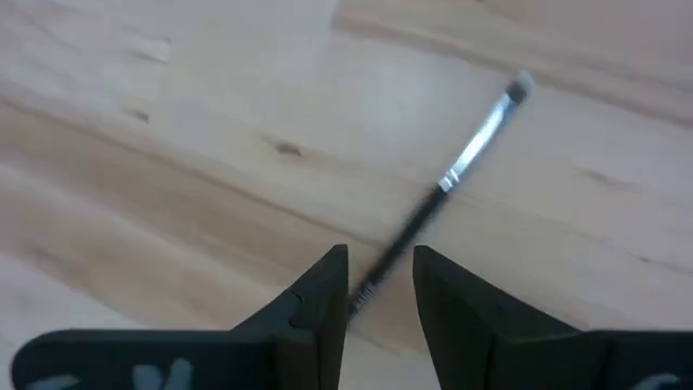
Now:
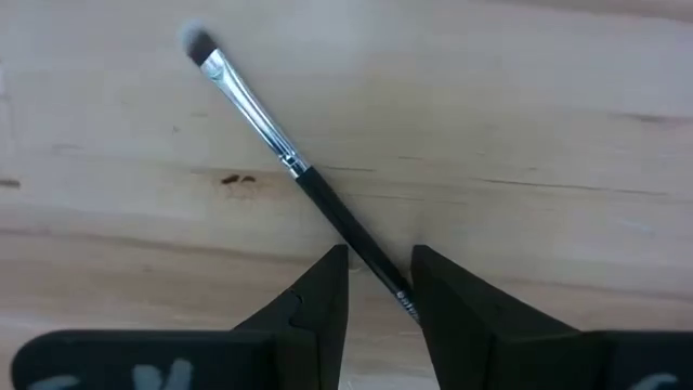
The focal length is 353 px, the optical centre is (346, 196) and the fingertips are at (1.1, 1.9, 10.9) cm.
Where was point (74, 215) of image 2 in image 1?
[175, 148]
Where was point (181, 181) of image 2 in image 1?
[254, 143]
